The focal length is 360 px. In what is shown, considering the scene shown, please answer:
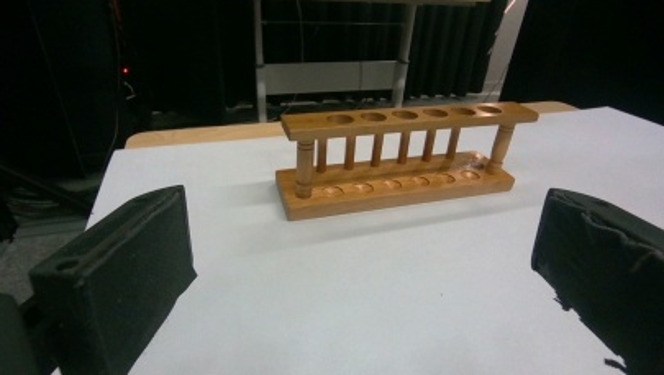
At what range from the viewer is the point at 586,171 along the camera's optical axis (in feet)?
1.411

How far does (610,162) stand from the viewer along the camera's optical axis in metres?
0.451

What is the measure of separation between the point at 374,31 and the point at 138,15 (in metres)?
1.278

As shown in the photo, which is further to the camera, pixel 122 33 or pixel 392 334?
pixel 122 33

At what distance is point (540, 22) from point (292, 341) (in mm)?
1603

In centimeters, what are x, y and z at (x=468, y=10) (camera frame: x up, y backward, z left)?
(114.7, -230.2, -88.2)

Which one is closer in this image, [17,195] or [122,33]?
[17,195]

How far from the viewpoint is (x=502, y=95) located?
1583 mm

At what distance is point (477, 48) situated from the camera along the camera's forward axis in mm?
2475

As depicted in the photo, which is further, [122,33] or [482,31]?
[482,31]

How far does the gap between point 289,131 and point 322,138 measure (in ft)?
0.088

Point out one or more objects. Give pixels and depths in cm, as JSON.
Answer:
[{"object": "wooden rack", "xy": [399, 158], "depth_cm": 38.0}]

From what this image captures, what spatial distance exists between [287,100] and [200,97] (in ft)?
2.243

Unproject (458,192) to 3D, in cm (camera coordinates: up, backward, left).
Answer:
(-0.5, -35.9, -12.7)

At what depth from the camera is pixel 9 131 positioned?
3.921 ft

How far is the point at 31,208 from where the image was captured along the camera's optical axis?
1.257 m

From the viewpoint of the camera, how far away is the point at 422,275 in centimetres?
26.7

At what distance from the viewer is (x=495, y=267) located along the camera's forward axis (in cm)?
27.9
